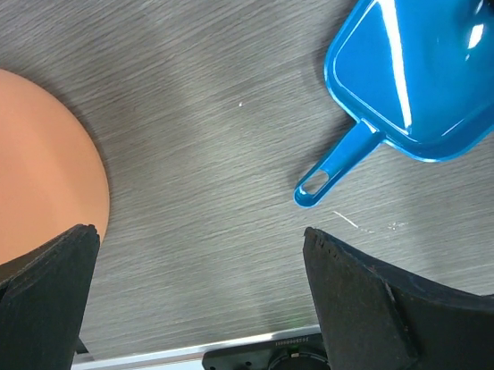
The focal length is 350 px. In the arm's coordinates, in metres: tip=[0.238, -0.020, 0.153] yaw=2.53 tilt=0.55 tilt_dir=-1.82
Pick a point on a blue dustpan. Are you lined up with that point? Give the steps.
Blue dustpan: pixel (409, 61)
Where the gripper would land: (240, 150)
Gap right in the picture ≈ 0.111 m
Gap up in the picture ≈ 0.068 m
Picture right, in the arm's axes = (cos(yaw), sin(yaw)) = (cos(2.53), sin(2.53)) = (-0.819, 0.574)
Picture up, in the arm's axes = (-sin(yaw), cos(yaw)) = (-0.574, -0.819)
Move = gap right × picture right + gap up × picture up = 0.111 × (-0.819, 0.574) + 0.068 × (-0.574, -0.819) = (-0.130, 0.008) m
Target = tip + move = (0.238, -0.020) + (-0.130, 0.008) = (0.108, -0.012) m
Length of the move = √((-0.130)² + 0.008²) = 0.130 m
Lined up (within 0.02 m)? 0.130 ≥ 0.02, so no
